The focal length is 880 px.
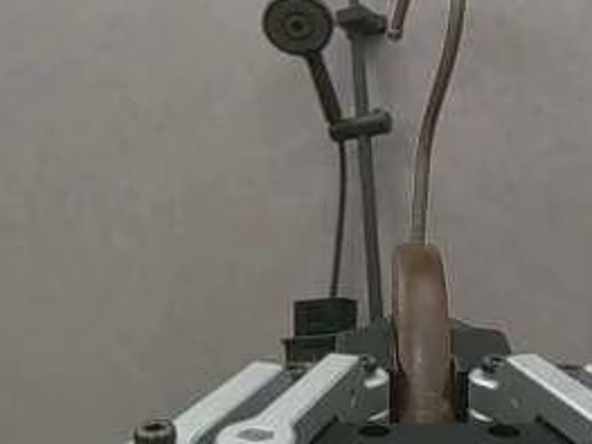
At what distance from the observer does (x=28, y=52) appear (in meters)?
1.941

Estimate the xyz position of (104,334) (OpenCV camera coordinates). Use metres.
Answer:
(-0.363, 0.213, 1.761)

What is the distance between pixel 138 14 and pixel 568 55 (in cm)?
88.5

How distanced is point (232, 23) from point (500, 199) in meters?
0.635

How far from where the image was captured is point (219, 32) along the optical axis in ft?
5.590

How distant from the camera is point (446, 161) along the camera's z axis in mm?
1456

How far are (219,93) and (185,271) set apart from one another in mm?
341

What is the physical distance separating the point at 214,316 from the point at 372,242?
363mm

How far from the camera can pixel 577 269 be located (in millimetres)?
1345

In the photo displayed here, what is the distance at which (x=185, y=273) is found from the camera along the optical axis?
5.529ft

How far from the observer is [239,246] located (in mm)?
1636

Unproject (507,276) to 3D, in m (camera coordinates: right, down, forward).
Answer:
(0.338, 0.085, 1.395)

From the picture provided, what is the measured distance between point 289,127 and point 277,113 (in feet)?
0.118

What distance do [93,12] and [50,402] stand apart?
793 millimetres

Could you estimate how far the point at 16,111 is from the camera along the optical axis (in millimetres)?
1940

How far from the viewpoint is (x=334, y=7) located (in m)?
1.586

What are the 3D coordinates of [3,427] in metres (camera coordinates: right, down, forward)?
(-0.578, 0.404, 1.856)

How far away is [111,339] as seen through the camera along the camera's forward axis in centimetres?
175.3
